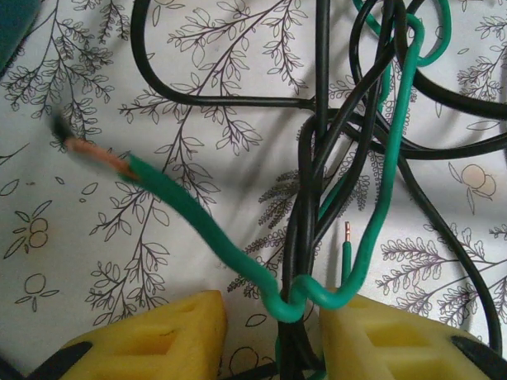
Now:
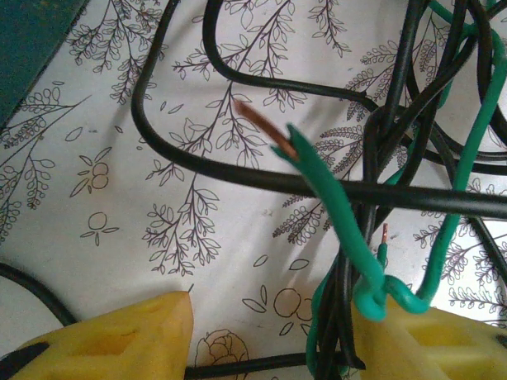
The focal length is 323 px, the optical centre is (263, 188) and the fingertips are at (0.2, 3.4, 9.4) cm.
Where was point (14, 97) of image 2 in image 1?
out of view
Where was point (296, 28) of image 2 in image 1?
[251, 65]
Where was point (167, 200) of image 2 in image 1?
[112, 256]
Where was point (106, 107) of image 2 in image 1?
[46, 157]
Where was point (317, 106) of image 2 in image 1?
[271, 144]
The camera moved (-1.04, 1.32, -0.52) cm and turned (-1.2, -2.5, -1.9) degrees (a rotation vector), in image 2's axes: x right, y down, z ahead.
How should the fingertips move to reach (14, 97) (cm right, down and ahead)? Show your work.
Match in image 1: out of view, so can't triangulate
Estimated depth ≈ 9.6 cm
Right of the camera = (x - centre x) × depth / focal length = (14 - 263) × 9.6 / 323 = -7.4 cm
Down from the camera = (y - centre y) × depth / focal length = (97 - 188) × 9.6 / 323 = -2.7 cm
Offset = (right, down, depth) - fingertips = (-7.4, -2.7, 9.6) - (0.2, 3.4, 9.4) = (-7.6, -6.1, 0.2) cm
Would the fingertips close on that exact spot? no
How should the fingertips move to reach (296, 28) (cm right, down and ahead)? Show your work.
Match in image 1: (251, 65)
Lens distortion: small
With the camera's turn undone = (251, 65) rotated by (1.2, 2.5, 1.9) degrees = (269, 57)
Parallax in y = 57 - 28 = 29 px
Pixels from centre = 57 - 188 = -131 px
Depth = (focal length × move down - pixels from centre × move ahead) / parallax = (323 × 1.32 - (-131) × (-0.52)) / 29 = (426.36 - 68.12) / 29 = 358.24 / 29 = 12.4 cm
Right of the camera = (x - centre x) × depth / focal length = (296 - 263) × 12.4 / 323 = 1.3 cm
Down from the camera = (y - centre y) × depth / focal length = (28 - 188) × 12.4 / 323 = -6.1 cm
Offset = (right, down, depth) - fingertips = (1.3, -6.1, 12.4) - (0.2, 3.4, 9.4) = (1.1, -9.5, 3.0) cm
Would the fingertips close on that exact spot? no
